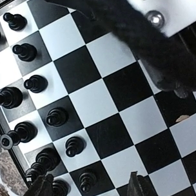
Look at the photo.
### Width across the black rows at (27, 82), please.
Approximately 1.9 cm

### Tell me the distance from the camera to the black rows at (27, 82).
Approximately 17.8 cm

